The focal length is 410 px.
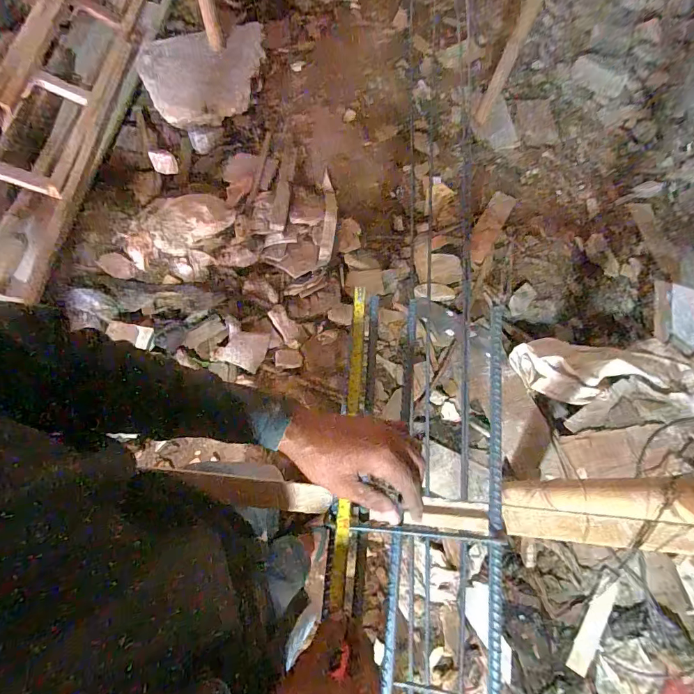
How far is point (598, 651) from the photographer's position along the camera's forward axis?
1053mm

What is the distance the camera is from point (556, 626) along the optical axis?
3.518ft

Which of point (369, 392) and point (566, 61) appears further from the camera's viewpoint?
point (566, 61)

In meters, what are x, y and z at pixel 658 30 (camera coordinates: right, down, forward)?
(1.540, -1.567, 2.011)

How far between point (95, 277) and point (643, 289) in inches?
81.22

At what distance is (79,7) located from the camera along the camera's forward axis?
170.7cm

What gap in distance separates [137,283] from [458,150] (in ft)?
4.66

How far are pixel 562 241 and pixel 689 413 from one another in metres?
0.81

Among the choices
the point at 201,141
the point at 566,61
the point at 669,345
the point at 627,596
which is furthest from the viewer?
the point at 566,61

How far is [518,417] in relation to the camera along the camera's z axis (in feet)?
4.36

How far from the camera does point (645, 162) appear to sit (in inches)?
70.95

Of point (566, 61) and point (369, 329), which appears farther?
point (566, 61)

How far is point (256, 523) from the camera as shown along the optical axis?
472 mm

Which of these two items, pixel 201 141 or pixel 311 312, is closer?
pixel 311 312

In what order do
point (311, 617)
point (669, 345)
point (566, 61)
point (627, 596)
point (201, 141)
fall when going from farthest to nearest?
point (566, 61) → point (201, 141) → point (669, 345) → point (627, 596) → point (311, 617)

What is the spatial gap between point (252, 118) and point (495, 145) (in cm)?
106.4

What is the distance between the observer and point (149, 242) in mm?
1493

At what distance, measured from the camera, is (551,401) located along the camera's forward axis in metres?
1.30

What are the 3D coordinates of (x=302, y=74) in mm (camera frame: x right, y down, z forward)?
(-189, -1166, 1752)

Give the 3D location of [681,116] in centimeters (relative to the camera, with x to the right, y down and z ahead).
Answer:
(153.8, -105.8, 186.4)

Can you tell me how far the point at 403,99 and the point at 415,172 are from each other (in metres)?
0.39

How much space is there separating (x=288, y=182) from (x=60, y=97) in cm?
91.6

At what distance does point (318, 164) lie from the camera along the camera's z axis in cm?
172.2
